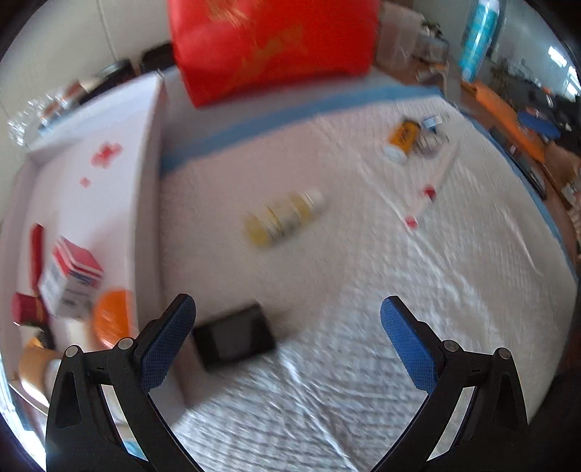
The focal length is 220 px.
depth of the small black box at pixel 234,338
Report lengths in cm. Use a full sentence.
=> From where the picture was taken, the small black box at pixel 234,338 is about 10.6 cm away.
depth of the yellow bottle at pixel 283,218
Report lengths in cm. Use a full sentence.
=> From where the picture was taken, the yellow bottle at pixel 283,218 is about 13.9 cm away.
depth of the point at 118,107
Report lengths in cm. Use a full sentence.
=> From where the picture was taken, the point at 118,107 is about 16.8 cm away.
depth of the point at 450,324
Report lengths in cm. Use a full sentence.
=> From where the picture was taken, the point at 450,324 is about 12.1 cm away.
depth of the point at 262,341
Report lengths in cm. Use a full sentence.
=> From where the picture was taken, the point at 262,341 is about 10.6 cm away.
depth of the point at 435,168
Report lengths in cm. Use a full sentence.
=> From where the picture was taken, the point at 435,168 is about 18.7 cm away.
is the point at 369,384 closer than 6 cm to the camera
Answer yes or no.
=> no
